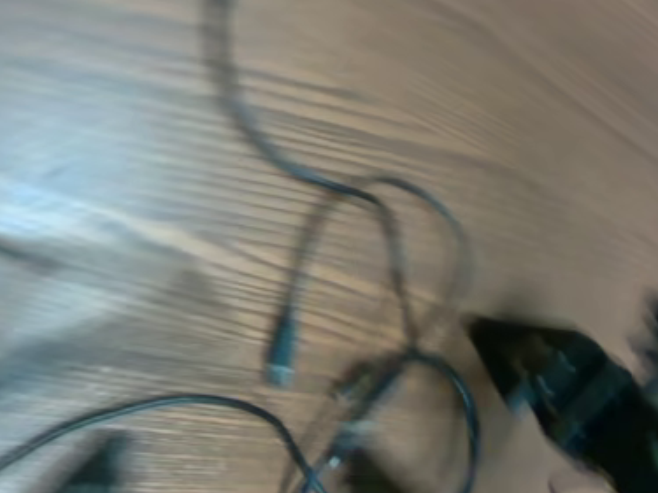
What's the camera depth reading for point x=657, y=85? Reply in plain English.
Along the camera's viewing axis, point x=657, y=85 is 26.3 in out.
Find the depth of point x=146, y=125. Reply in plain English.
From the viewpoint of this photo, point x=146, y=125 is 11.8 in away.
Point x=183, y=388 — depth? Reply in plain English.
The range from the camera to point x=183, y=388 is 12.4 in.
Where along the depth axis is point x=639, y=435, counting from the camera? Reply in plain English.
Measured from the camera, point x=639, y=435 is 14.9 in away.
What's the distance to point x=493, y=151 from the camera position? Reply in plain English.
Point x=493, y=151 appears at a camera distance of 19.4 in.
